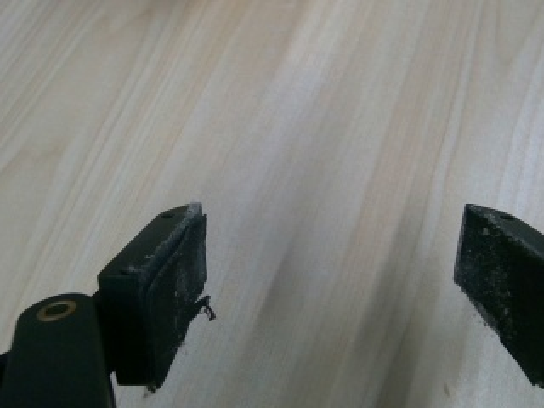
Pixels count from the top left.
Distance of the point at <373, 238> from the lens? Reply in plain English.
Around 13.3 cm.

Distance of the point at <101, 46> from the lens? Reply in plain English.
Around 18.5 cm.

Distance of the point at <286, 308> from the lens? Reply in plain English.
Around 13.1 cm.

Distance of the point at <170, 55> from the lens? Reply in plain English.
Around 17.6 cm.

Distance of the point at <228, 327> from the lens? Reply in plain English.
Around 13.3 cm.

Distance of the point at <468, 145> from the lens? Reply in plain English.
Around 13.7 cm.

